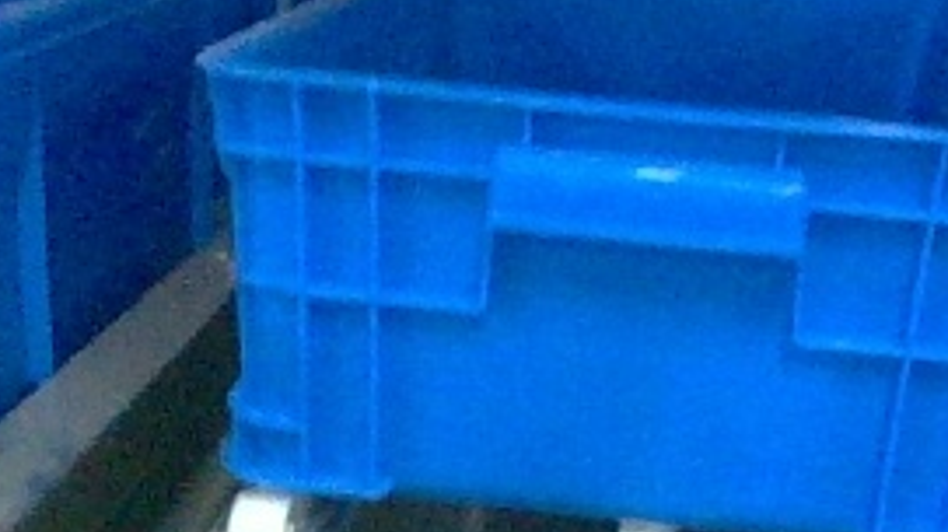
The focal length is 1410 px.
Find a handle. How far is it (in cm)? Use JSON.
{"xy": [557, 194], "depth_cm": 46.6}
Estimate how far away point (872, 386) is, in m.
0.506
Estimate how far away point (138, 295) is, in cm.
65.8
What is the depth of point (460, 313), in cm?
50.7
